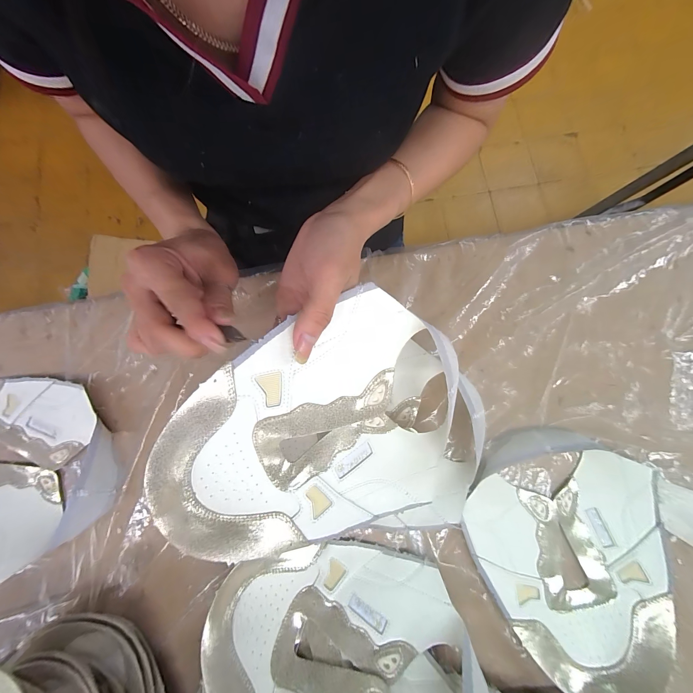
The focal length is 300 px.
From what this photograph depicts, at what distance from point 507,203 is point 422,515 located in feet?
4.054

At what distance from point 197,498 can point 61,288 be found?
4.669 ft

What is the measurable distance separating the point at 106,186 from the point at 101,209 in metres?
0.092

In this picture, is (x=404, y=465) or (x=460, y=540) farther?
(x=460, y=540)

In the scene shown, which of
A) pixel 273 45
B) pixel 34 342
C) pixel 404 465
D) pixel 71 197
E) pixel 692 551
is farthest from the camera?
pixel 71 197

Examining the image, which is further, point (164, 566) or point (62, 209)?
point (62, 209)

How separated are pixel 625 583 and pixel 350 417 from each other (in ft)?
0.989

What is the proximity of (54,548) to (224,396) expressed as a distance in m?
0.267

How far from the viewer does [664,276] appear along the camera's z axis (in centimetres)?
32.5

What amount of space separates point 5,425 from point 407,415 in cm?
41.2

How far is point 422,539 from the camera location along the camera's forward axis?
282 mm

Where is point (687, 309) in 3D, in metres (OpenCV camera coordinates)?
(0.365, -0.039, 0.316)

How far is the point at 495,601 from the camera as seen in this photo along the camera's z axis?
0.880 feet

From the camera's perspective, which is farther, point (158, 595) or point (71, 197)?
point (71, 197)

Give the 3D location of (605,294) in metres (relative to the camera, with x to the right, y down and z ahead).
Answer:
(0.286, -0.058, 0.326)

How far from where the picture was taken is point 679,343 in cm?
31.1

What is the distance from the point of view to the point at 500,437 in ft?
0.968

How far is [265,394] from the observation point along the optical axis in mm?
188

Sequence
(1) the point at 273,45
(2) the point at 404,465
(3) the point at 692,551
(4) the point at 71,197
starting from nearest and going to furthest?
(1) the point at 273,45 < (2) the point at 404,465 < (3) the point at 692,551 < (4) the point at 71,197

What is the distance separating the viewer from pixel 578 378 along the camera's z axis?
30.7cm

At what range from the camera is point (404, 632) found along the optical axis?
0.251 m

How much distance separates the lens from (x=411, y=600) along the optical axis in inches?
10.33

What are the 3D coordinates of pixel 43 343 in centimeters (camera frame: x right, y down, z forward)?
(-32.9, -0.3, 32.1)
